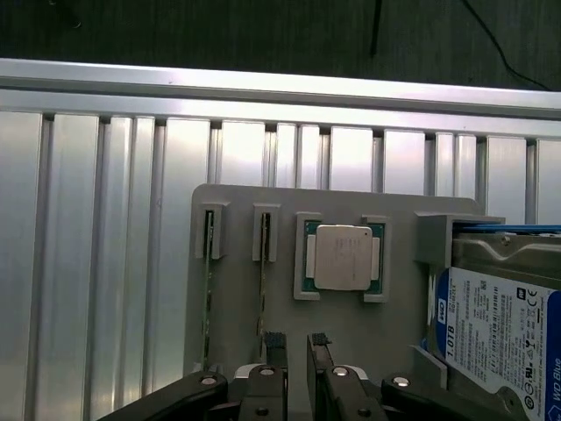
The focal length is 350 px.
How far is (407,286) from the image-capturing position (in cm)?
24.5

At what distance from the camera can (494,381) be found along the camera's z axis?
0.552ft

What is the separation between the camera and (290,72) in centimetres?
110.1

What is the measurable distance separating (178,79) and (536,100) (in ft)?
0.895

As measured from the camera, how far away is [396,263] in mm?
245

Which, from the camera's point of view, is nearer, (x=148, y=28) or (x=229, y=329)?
(x=229, y=329)

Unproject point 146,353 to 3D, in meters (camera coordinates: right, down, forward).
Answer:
(-0.094, 0.099, 0.242)

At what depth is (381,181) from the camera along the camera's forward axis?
0.841 ft

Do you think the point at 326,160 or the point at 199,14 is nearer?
the point at 326,160

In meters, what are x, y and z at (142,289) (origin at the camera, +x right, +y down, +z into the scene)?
(-0.098, 0.054, 0.244)

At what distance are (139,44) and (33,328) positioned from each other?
3.515 ft

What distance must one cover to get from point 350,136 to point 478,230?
0.353ft

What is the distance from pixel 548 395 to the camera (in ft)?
0.455

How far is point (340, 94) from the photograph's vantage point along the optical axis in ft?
0.838

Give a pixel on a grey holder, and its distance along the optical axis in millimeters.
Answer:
(399, 210), 247 millimeters

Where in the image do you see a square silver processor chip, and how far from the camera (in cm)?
(343, 256), 23.0 cm

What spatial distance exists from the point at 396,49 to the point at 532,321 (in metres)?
1.182

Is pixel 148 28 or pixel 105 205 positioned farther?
pixel 148 28

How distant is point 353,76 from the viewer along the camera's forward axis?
111.6cm

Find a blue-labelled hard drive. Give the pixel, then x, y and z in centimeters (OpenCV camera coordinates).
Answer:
(500,324), at (10.8, 5.4, 16.7)
